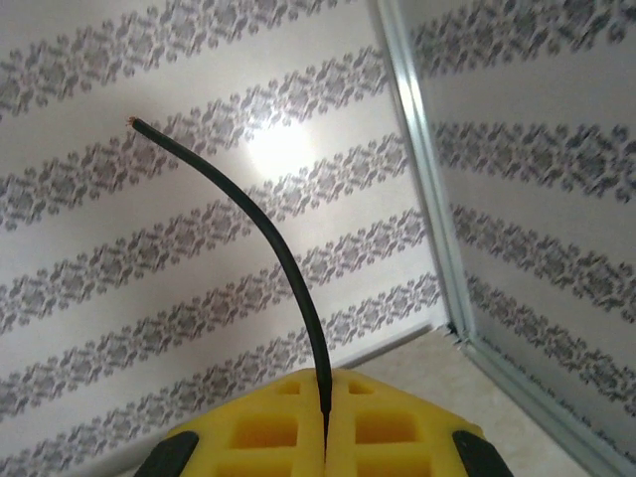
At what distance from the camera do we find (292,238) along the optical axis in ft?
2.12

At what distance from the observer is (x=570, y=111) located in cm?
35.8

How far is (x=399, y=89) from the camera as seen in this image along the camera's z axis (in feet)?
1.92

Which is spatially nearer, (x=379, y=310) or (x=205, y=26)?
(x=205, y=26)

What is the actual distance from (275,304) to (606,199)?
1.598ft

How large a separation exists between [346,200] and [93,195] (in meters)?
0.38

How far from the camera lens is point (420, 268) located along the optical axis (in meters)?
0.72

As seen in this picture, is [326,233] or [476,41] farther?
[326,233]

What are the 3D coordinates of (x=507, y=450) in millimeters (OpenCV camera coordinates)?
(238, 262, 487)

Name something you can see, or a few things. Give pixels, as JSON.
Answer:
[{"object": "taut black wire", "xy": [319, 363]}]

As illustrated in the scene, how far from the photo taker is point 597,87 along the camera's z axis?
32.4 cm

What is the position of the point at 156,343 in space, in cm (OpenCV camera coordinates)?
(-26.7, 16.6, 64.3)

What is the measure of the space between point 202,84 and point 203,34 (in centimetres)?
6.5

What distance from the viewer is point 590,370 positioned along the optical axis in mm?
474

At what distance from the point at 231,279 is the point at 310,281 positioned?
135 millimetres

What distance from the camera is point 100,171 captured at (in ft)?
1.80

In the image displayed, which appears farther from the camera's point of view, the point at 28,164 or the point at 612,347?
the point at 28,164

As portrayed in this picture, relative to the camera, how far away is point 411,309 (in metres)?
0.74
